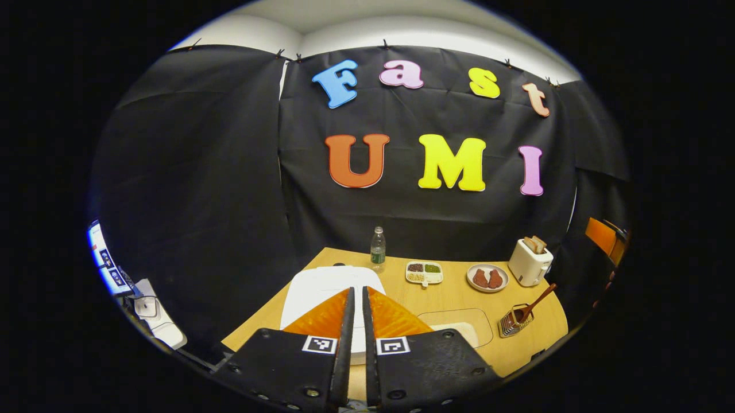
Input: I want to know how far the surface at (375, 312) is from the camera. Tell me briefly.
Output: Roughly 0.099 metres.
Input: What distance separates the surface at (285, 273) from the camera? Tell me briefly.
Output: 0.959 metres or so.
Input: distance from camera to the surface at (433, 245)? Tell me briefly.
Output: It's roughly 0.881 metres from the lens.
